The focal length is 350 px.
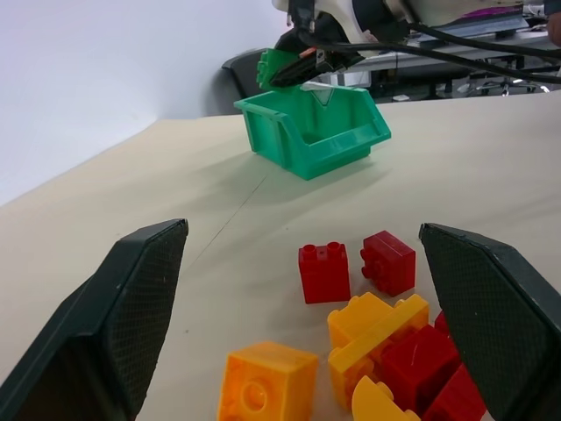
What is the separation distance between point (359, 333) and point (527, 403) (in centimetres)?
12.3

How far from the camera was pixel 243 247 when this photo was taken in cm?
33.0

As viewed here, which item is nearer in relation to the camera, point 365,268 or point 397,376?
point 397,376

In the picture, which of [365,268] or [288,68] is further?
[288,68]

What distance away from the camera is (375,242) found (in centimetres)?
24.5

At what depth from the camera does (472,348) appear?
0.076 metres

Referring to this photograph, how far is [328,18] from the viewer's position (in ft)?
0.918

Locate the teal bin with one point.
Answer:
(311,137)

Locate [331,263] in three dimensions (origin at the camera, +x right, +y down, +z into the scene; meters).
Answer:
(0.035, 0.035, 0.236)

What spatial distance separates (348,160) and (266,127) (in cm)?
11.8

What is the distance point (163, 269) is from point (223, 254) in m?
0.245

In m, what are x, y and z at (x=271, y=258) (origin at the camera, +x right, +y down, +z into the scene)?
(-0.008, 0.041, 0.308)

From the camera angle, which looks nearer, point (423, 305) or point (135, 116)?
point (423, 305)

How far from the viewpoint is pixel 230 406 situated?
0.542 ft

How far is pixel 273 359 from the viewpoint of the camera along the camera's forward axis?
0.171m

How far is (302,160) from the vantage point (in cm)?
41.0

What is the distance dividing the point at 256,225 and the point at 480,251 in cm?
29.4

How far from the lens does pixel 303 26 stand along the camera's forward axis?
0.919 ft
